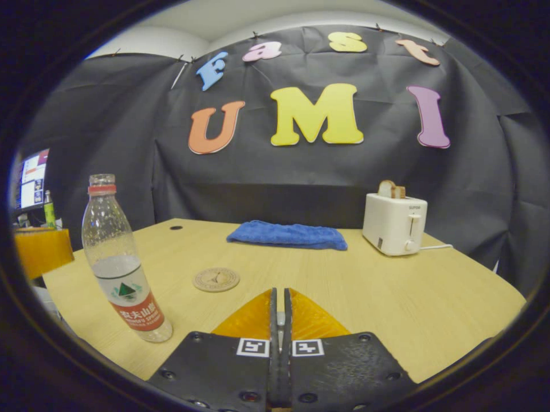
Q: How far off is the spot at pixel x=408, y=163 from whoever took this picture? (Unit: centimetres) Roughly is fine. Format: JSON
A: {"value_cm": 51}
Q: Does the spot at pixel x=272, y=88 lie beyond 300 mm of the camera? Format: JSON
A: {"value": true}
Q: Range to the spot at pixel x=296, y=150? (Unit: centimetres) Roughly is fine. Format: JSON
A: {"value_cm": 67}
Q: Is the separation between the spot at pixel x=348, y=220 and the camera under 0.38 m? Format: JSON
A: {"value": false}
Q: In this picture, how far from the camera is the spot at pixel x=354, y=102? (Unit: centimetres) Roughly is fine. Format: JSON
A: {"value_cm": 55}
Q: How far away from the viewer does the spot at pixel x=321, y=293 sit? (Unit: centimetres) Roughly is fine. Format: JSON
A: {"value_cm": 28}
